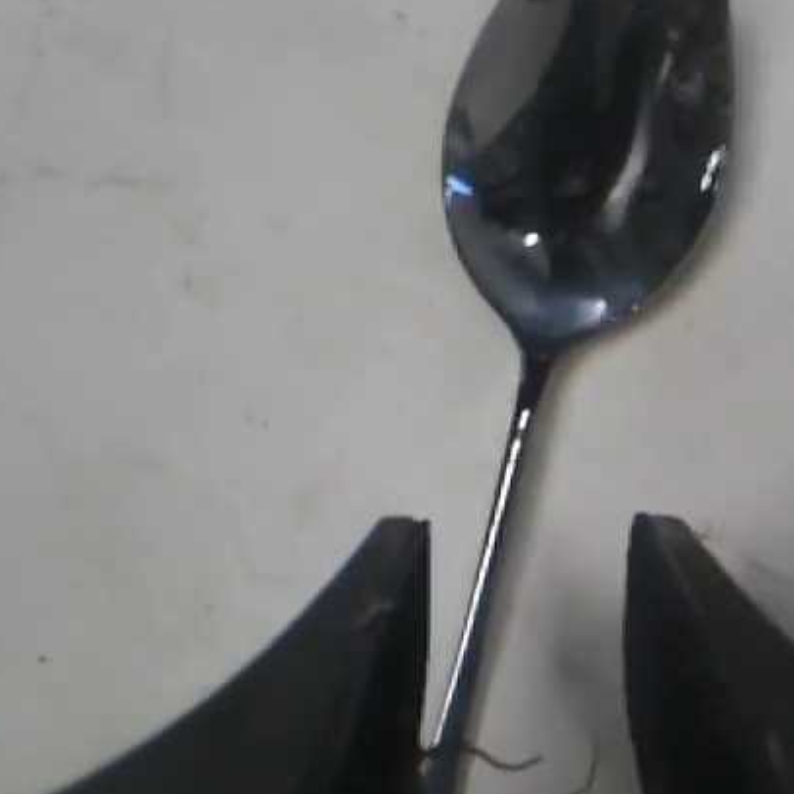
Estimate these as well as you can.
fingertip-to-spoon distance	58 mm
